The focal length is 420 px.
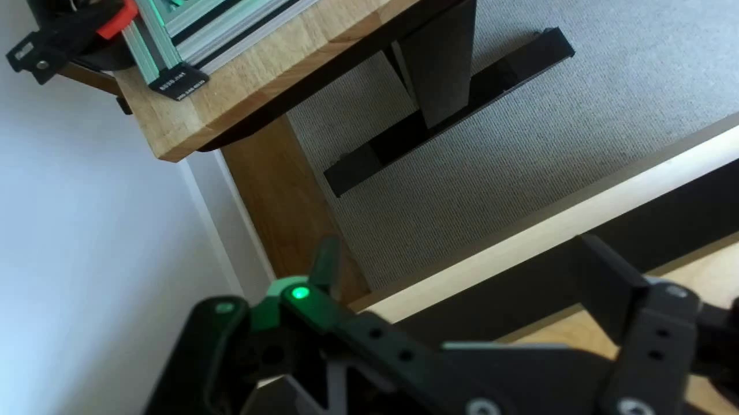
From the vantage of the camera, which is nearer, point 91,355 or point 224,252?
point 91,355

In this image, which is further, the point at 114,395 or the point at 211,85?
the point at 114,395

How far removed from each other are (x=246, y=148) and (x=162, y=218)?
1.304 ft

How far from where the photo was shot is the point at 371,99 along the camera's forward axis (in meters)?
1.109

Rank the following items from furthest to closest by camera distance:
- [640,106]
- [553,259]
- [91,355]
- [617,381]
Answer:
1. [640,106]
2. [91,355]
3. [553,259]
4. [617,381]

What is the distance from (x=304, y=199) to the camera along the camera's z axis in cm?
114.2

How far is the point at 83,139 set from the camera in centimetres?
75.1

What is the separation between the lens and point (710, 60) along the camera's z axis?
3.179 ft

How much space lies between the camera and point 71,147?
718 millimetres

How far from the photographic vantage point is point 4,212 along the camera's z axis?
0.559m

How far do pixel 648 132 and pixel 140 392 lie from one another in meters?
1.137

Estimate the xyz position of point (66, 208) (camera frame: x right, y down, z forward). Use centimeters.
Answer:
(-47.0, -0.1, 65.2)

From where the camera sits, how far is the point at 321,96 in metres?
1.145

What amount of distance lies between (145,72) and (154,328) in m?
0.498

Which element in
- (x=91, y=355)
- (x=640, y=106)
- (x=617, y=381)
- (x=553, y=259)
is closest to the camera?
(x=617, y=381)

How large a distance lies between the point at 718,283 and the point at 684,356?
24.6 cm

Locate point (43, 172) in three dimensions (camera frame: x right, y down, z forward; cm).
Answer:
(-50.0, -5.7, 64.3)

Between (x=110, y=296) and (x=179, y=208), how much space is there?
0.296 m

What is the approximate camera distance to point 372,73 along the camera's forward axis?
1109 mm

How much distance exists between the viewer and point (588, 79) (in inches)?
39.84

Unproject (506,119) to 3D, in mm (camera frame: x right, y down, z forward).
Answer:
(328, -221, 1036)

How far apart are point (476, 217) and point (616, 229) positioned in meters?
0.705

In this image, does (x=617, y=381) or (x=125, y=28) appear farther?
(x=125, y=28)
